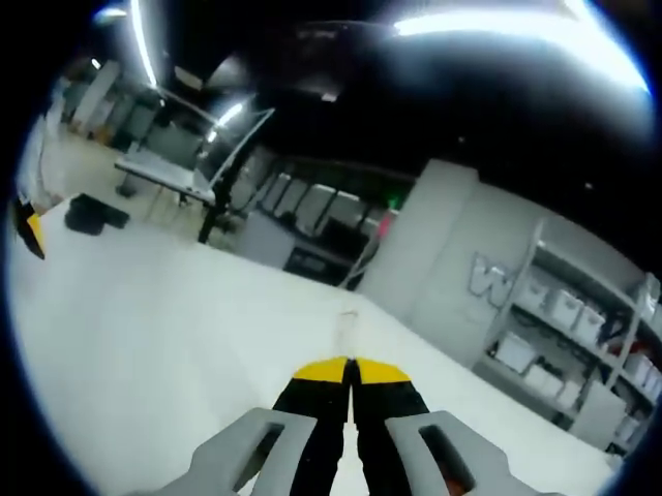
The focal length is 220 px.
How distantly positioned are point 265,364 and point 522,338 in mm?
2585

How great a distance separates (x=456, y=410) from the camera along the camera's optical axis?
0.351m

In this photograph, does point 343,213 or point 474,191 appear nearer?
point 474,191

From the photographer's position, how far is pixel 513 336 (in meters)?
1.535

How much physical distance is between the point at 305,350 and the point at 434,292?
2417 mm

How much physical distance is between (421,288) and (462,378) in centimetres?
204.1

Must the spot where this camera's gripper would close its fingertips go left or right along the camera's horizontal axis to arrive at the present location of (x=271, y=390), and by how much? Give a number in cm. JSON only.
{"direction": "left", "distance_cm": 9.9}

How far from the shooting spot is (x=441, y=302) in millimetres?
2398

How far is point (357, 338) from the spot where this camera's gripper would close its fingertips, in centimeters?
42.0

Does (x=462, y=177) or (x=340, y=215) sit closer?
(x=462, y=177)

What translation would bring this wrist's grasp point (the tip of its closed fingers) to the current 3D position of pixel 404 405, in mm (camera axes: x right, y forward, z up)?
(9, -65, 3)

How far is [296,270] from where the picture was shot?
2239mm

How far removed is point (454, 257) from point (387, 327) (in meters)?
2.058

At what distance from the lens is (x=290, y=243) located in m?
2.095

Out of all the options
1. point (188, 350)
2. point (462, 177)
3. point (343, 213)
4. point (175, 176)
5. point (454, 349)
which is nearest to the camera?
point (188, 350)

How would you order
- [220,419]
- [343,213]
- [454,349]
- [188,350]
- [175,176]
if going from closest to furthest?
[220,419] → [188,350] → [175,176] → [454,349] → [343,213]

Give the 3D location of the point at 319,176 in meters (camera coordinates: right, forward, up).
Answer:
(-0.565, 4.318, 1.703)

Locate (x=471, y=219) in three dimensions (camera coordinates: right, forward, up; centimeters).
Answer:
(157.9, 243.6, 48.8)

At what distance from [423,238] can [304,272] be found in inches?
57.02

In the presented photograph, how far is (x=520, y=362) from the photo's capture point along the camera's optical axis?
4.649ft

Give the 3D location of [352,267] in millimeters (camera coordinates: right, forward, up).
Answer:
(76, 2840, -117)

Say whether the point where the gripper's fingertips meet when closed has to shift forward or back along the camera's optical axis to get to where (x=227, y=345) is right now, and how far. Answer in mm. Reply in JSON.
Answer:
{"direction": "forward", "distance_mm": 111}

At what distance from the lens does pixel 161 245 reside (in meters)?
0.340

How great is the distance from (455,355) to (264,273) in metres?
2.423

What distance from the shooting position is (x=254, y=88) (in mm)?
422

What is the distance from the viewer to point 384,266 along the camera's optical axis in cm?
270.0

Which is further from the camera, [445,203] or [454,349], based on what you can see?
[445,203]
